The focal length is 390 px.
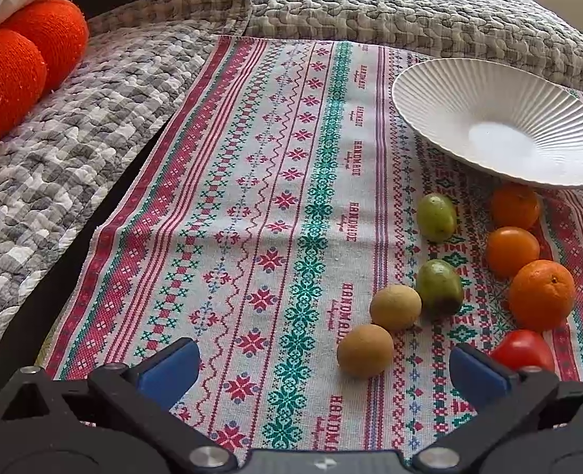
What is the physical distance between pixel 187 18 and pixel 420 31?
33.1cm

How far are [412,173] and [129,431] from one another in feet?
0.858

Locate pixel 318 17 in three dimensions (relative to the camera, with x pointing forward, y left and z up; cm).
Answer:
(44.6, -3.0, 28.4)

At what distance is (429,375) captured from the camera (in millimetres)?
187

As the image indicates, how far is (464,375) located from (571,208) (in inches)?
8.73

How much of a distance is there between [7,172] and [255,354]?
0.255 metres

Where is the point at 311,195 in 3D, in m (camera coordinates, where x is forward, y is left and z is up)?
(0.281, -0.015, 0.030)

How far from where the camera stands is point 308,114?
0.357m

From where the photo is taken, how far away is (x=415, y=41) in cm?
43.6

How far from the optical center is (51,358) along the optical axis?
20.7 cm

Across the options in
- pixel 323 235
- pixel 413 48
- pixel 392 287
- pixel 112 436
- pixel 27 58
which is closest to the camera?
pixel 112 436

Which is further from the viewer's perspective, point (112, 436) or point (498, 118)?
point (498, 118)

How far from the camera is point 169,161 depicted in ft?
1.056

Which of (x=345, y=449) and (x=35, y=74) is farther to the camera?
(x=35, y=74)

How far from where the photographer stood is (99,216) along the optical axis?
0.288 m

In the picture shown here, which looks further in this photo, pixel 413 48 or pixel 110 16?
pixel 110 16

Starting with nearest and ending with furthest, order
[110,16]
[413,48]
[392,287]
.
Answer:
[392,287]
[413,48]
[110,16]

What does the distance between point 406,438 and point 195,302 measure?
142 millimetres

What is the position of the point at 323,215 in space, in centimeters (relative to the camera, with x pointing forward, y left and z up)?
(26.9, -2.2, 1.5)

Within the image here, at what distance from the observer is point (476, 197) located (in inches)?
10.65

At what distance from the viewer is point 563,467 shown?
4.4cm

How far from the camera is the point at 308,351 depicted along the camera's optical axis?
20.3 centimetres

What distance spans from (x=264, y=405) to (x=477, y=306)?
0.442 feet
